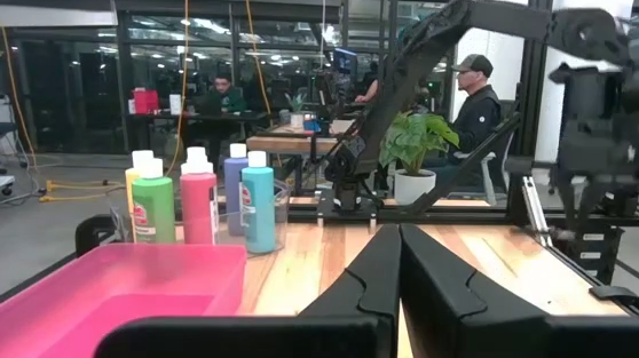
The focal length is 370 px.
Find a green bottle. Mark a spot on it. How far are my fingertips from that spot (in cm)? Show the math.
Where the fingertips would meet: pixel (403, 242), depth ~ 11.0 cm
Green bottle: pixel (154, 216), depth ~ 50.3 cm
Forward = object depth - fingertip depth = 50.3 - 11.0 = 39.3 cm
Right of the fingertips ~ -30.3 cm
Down from the fingertips ~ 3.5 cm
Straight-line distance = sqrt(forward**2 + right**2 + down**2) = sqrt(39.3**2 + (-30.3)**2 + 3.5**2) = 49.7 cm
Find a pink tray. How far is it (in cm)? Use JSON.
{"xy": [131, 281], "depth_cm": 49.5}
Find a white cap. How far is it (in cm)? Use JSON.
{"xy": [258, 156], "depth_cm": 61.6}
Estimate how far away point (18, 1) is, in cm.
389.3
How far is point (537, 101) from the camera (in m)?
0.745
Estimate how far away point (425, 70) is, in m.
0.608
